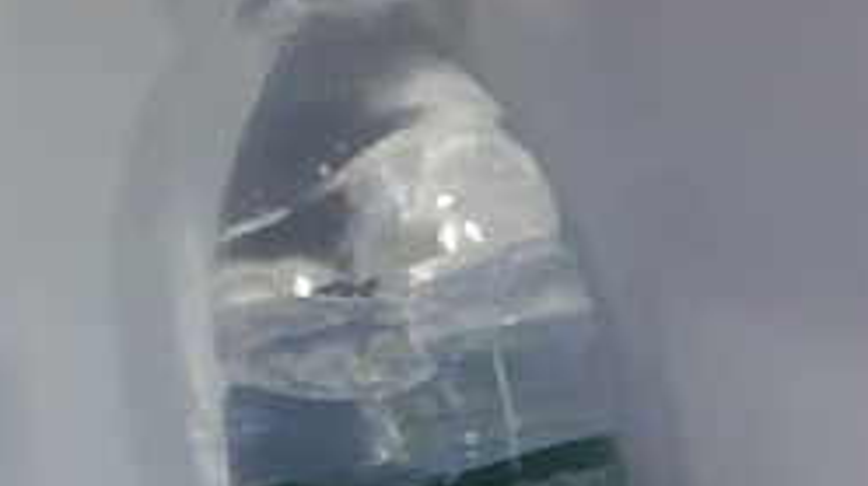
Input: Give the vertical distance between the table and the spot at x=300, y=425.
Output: around 5.1 centimeters
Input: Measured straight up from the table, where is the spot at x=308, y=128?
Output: around 4.7 centimeters
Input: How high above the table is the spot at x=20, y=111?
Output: around 0.0 centimeters
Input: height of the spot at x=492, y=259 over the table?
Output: around 5.2 centimeters
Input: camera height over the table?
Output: around 29.6 centimeters
